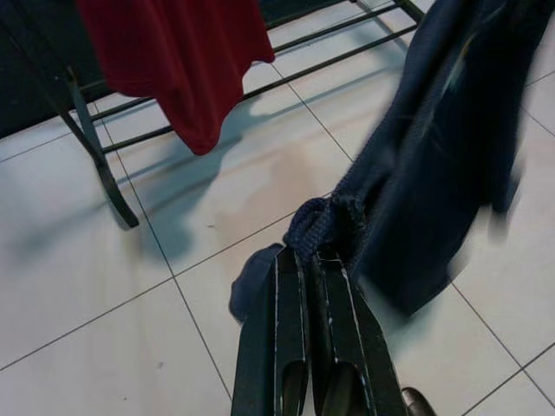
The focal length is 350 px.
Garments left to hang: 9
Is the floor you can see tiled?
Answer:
Yes, it is.
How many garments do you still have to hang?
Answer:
9 garments
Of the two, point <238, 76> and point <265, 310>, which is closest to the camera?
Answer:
Point <265, 310> is closer to the camera.
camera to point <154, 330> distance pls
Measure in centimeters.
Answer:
Its depth is about 76.7 cm.
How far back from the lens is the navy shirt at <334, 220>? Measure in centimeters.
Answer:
Depth: 9.7 cm.
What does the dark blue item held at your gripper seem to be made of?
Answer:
It seems to be made of soft fabric.
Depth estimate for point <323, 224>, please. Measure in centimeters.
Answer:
Around 9.5 cm.
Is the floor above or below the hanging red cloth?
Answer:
Below
